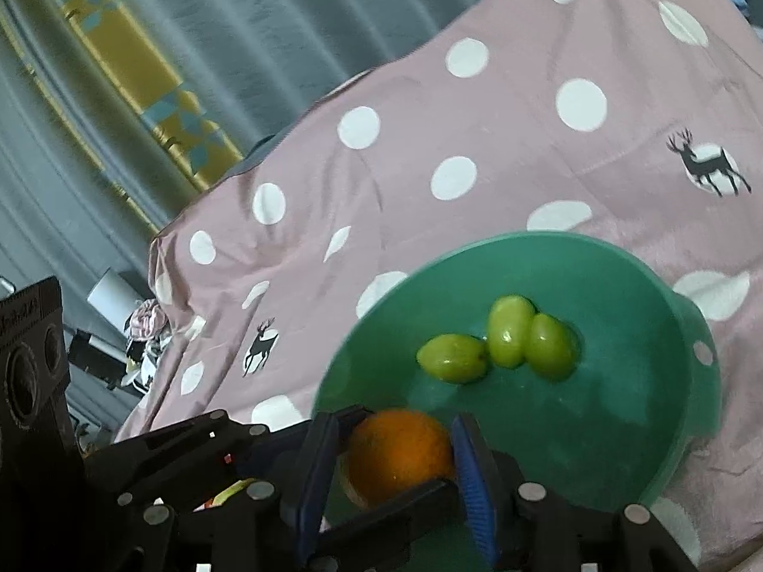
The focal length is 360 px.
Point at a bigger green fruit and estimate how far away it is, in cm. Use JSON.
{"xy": [453, 358], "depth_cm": 24.4}
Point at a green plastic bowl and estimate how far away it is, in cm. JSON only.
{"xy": [606, 437], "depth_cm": 17.7}
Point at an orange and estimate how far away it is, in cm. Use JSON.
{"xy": [397, 450], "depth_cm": 11.2}
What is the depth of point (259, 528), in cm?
6.6
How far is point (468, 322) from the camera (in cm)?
26.4
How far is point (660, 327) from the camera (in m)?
0.140
